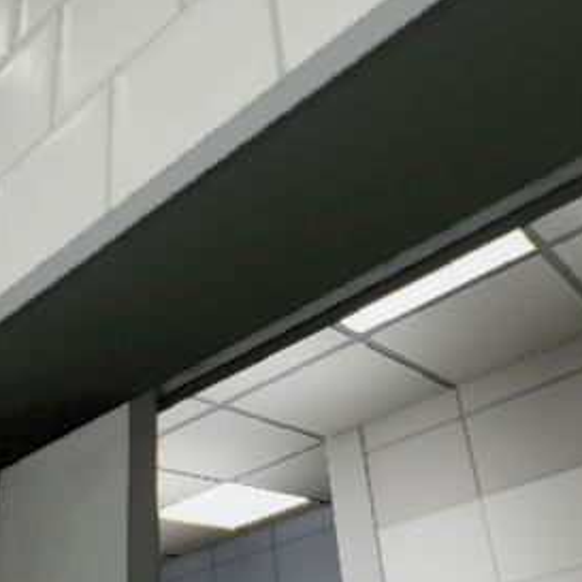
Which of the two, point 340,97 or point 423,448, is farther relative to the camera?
point 423,448

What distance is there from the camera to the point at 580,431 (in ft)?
11.3

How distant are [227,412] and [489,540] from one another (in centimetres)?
167

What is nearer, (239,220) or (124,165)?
(239,220)

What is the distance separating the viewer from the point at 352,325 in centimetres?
329

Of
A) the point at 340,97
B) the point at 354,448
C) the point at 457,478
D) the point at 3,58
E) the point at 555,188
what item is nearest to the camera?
the point at 340,97

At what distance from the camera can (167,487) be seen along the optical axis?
5049 millimetres

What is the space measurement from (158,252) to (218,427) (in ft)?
11.8

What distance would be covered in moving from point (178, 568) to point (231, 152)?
7077mm

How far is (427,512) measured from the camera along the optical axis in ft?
12.7

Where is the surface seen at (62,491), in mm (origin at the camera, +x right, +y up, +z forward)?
(-341, -309, 1056)

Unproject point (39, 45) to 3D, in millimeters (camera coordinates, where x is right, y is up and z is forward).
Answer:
(-354, 345, 1083)

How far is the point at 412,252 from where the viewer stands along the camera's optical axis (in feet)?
2.75

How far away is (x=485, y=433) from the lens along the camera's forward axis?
12.5 feet

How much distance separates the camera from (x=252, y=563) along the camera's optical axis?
247 inches

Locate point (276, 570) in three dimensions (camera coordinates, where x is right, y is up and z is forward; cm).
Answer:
(-12, -257, 606)

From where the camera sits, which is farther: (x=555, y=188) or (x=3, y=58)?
(x=3, y=58)

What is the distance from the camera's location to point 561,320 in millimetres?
3443

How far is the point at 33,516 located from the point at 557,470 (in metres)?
3.04

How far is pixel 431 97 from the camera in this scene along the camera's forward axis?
585 mm

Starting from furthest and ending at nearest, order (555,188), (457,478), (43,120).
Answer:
(457,478) > (43,120) > (555,188)

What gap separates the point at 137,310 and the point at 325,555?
5468mm

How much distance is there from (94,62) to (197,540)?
6.21 meters
